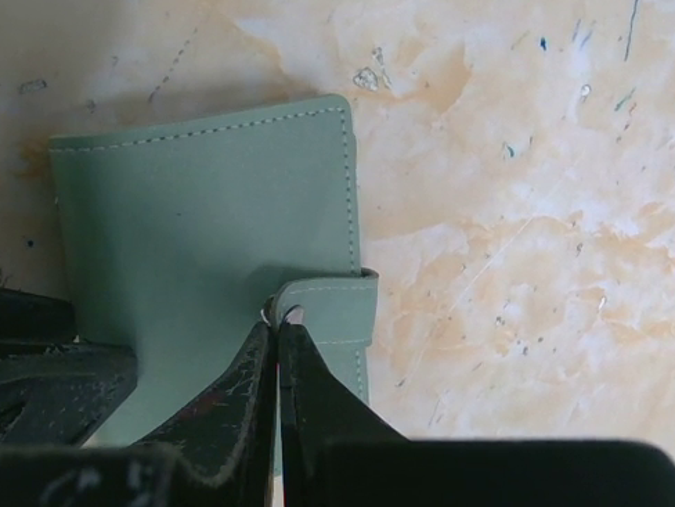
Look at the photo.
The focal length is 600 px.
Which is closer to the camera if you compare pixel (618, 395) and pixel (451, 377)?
Pixel (451, 377).
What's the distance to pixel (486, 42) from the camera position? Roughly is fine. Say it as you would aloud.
Eighteen centimetres.
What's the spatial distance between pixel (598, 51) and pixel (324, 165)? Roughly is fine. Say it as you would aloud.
Eleven centimetres.
